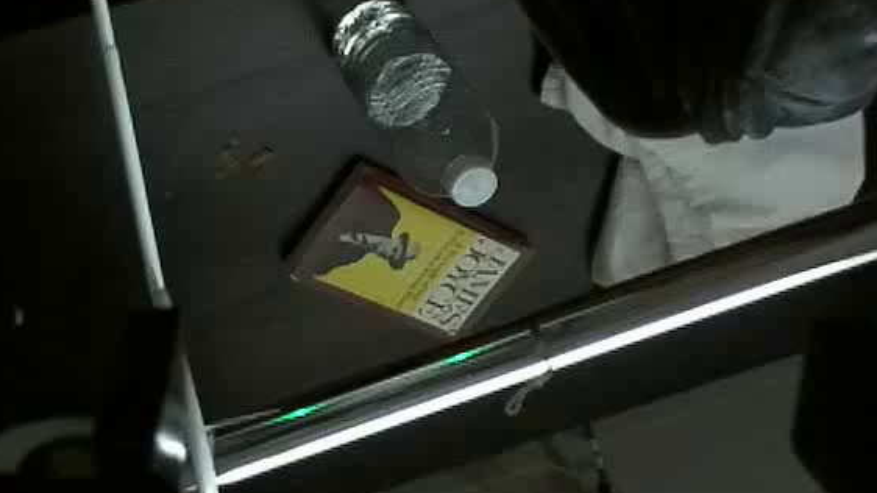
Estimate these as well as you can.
To fit around the bottle at pixel (x=414, y=94), the fingers should spread 0.07 m.
Ranking the bottle at pixel (x=414, y=94) and the cloth at pixel (x=706, y=195) by depth, the farther comes out as the cloth.
